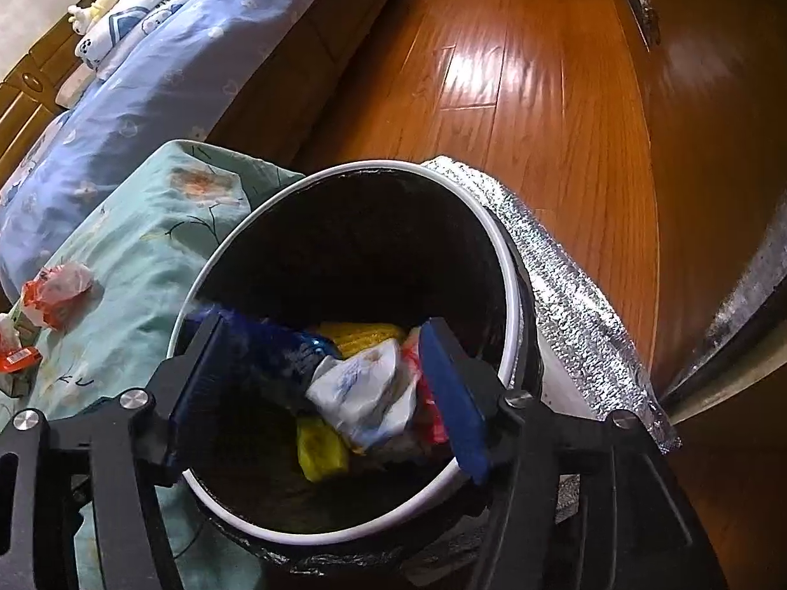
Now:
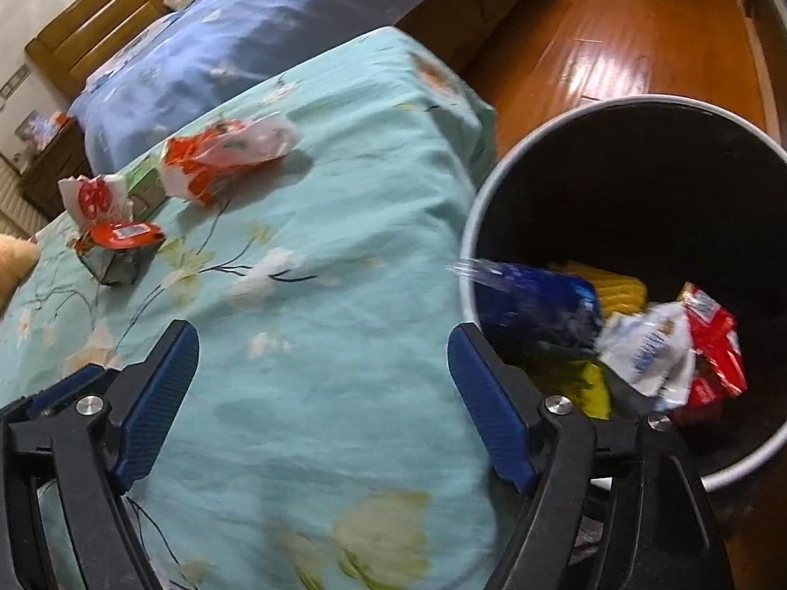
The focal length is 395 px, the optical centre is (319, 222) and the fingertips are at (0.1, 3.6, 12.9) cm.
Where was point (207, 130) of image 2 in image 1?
[40, 277]
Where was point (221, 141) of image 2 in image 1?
[46, 287]
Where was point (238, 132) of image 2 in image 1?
[55, 277]
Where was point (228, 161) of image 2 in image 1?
[55, 299]
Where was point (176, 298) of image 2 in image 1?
[45, 402]
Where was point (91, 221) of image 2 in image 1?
out of view
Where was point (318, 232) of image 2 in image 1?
[99, 348]
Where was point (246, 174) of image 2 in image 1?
[74, 303]
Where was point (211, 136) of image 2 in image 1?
[41, 283]
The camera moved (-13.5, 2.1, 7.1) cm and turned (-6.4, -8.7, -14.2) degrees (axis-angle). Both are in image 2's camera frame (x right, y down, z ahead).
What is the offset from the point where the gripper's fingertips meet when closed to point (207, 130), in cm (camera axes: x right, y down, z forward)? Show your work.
Match in image 1: (40, 277)
Lens distortion: too large to triangulate
Estimated depth ≈ 25.8 cm
Right of the camera ≈ -7.7 cm
Down from the camera ≈ -6.4 cm
Offset = (right, down, depth) - fingertips = (-7.7, -6.4, 25.8) - (0.1, 3.6, 12.9) = (-7.8, -10.0, 12.9) cm
Would the fingertips close on that exact spot? no
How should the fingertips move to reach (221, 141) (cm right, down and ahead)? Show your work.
Match in image 1: (46, 287)
Lens distortion: too large to triangulate
Estimated depth ≈ 24.8 cm
Right of the camera ≈ -6.4 cm
Down from the camera ≈ -5.3 cm
Offset = (right, down, depth) - fingertips = (-6.4, -5.3, 24.8) - (0.1, 3.6, 12.9) = (-6.5, -8.9, 11.9) cm
Would the fingertips close on that exact spot? no
